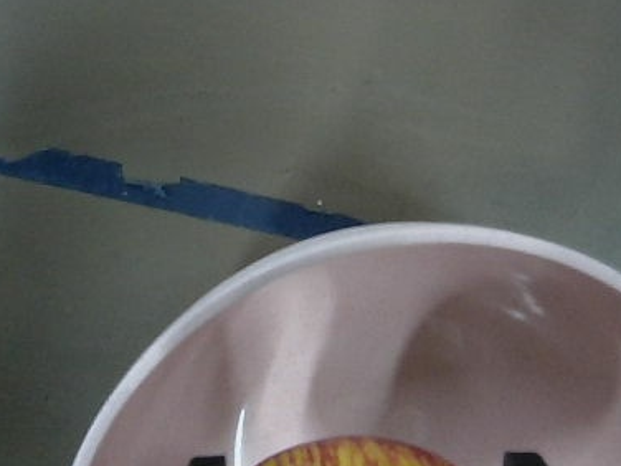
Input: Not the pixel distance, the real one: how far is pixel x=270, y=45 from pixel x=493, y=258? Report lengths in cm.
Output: Around 8.0cm.
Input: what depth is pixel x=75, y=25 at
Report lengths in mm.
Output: Estimated at 195mm.
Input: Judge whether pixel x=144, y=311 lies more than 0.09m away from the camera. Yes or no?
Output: Yes
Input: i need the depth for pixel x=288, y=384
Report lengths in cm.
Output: It's roughly 21.7cm from the lens.
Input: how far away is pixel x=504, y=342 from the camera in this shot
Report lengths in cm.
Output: 21.3cm, roughly.
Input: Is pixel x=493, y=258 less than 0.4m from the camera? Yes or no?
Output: Yes
